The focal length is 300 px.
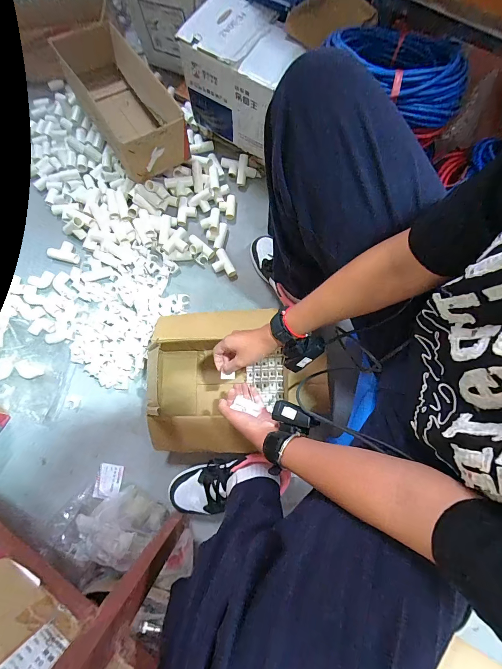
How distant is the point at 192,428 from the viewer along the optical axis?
0.600 meters

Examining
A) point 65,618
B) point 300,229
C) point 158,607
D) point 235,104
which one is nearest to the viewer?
point 65,618

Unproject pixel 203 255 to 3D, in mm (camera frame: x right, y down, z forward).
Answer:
(-121, -201, 773)

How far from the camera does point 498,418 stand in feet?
0.789

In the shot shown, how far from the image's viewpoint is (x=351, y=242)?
1.299ft

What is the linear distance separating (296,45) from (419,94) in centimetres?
32.1

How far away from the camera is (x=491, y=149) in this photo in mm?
535

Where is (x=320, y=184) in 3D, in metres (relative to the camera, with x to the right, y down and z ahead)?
(0.082, -0.178, 0.361)

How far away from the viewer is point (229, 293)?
756mm

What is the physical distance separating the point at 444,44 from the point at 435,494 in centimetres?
75.3

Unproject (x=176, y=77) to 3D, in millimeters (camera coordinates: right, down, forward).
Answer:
(-222, -770, 909)

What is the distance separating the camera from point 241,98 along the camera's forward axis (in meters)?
0.677

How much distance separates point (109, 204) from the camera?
789mm

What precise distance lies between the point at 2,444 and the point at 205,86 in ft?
3.075

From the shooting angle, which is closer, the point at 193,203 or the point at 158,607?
the point at 158,607

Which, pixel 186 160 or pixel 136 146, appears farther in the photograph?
pixel 186 160

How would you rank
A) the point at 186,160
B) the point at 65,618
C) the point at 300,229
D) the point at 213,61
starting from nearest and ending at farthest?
1. the point at 65,618
2. the point at 300,229
3. the point at 213,61
4. the point at 186,160

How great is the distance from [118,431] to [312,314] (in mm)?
529

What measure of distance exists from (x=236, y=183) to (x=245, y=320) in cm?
41.4

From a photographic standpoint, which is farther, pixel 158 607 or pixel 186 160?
pixel 186 160

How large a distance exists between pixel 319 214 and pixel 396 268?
0.125 meters

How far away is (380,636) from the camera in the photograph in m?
0.258

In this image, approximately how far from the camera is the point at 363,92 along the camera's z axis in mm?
336
